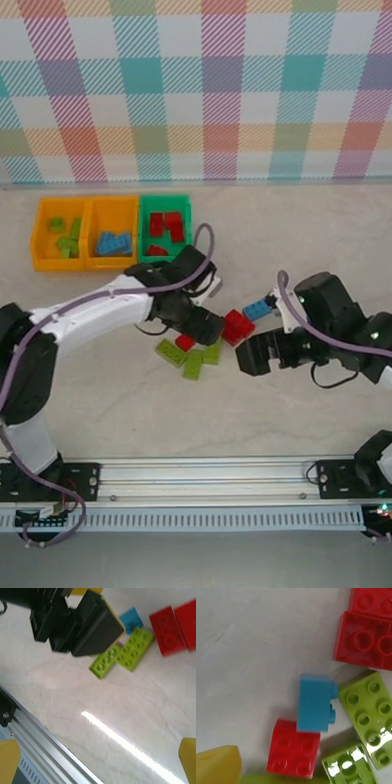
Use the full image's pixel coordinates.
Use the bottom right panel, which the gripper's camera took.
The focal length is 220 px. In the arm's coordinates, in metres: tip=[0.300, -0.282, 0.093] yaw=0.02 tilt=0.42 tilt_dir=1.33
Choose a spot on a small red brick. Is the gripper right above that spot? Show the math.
Small red brick: pixel (293, 747)
Where the gripper would land: (318, 729)
Gap right in the picture ≈ -0.016 m
Gap up in the picture ≈ -0.017 m
Picture right, in the arm's axes = (cos(yaw), sin(yaw)) = (cos(0.02), sin(0.02)) = (1.000, 0.020)
Picture up, in the arm's axes = (-sin(yaw), cos(yaw)) = (-0.020, 1.000)
Move = gap right × picture right + gap up × picture up = -0.016 × (1.000, 0.020) + (-0.017) × (-0.020, 1.000) = (-0.016, -0.017) m
Goal = tip + move = (0.300, -0.282) + (-0.016, -0.017) = (0.284, -0.299) m
Length of the move = √((-0.016)² + (-0.017)²) = 0.023 m
Lined up (within 0.02 m)? 0.023 ≥ 0.02, so no
